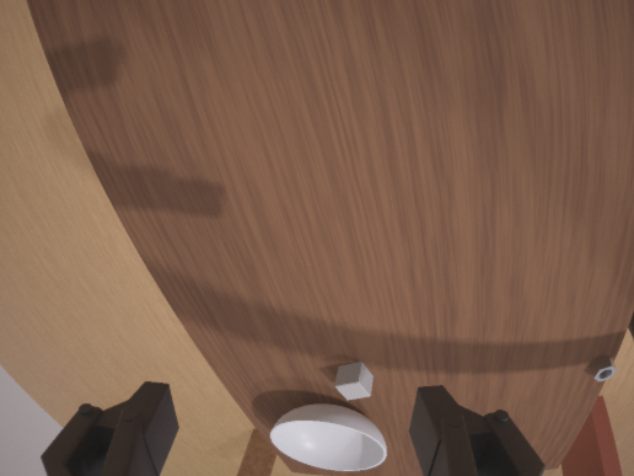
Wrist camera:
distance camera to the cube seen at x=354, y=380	36.8 centimetres
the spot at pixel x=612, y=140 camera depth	20.7 centimetres
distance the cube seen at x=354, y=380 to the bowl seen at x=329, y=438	18.7 centimetres
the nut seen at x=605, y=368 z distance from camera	30.9 centimetres
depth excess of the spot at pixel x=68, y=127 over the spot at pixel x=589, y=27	96.8 centimetres
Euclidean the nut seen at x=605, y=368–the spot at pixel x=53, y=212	187.6 centimetres
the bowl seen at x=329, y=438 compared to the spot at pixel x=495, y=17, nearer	the spot at pixel x=495, y=17
